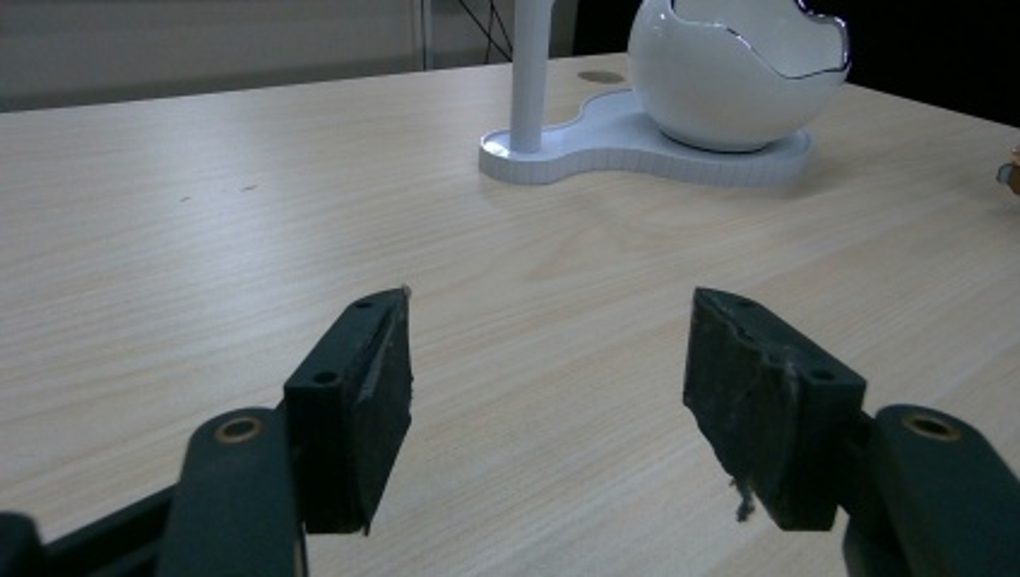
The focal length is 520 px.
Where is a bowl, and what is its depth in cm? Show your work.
Pixel: (737, 63)
Edge pixels: (631, 75), (845, 75)
Span in pixels = 845 - 631 = 214 px
Actual span: about 12.3 cm
Depth = focal length * actual span / span in pixels = 520 * 12.3 / 214 = 29.9 cm
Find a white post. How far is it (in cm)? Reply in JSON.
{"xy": [523, 114], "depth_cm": 31.6}
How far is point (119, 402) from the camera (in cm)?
17.1
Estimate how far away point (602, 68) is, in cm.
57.0
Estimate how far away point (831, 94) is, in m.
0.312
